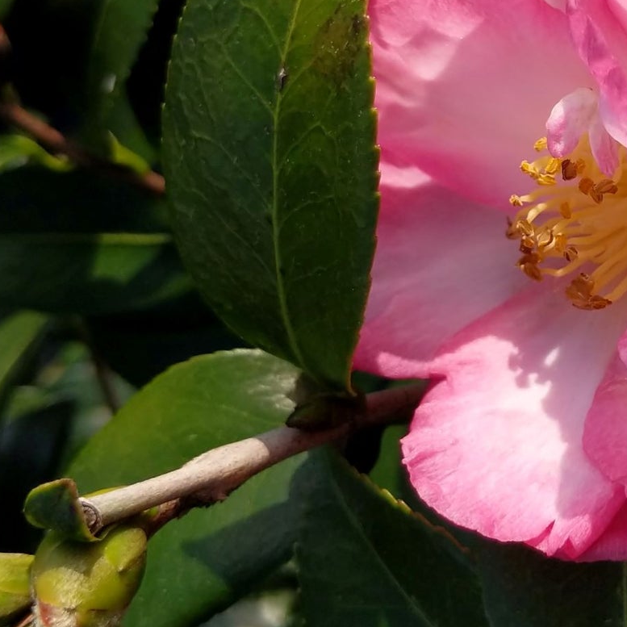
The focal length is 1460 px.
Any idea how far the twig seen at (236, 465) is from the dark green leaf seen at (277, 131)? -> 35mm
please estimate depth for the twig seen at (236, 465) -> 148mm
How far does the flower center seen at (612, 212) lie from the point of view of this shot? -> 183mm
how about the dark green leaf seen at (277, 131), is it farther than 300mm from the camera -> no
Checking: how far is the surface at (286, 307) from my camera right now? -> 163mm
distance camera the surface at (476, 323) -> 175mm
how far is it the surface at (286, 307) to the flower center seen at (612, 212) -> 45mm
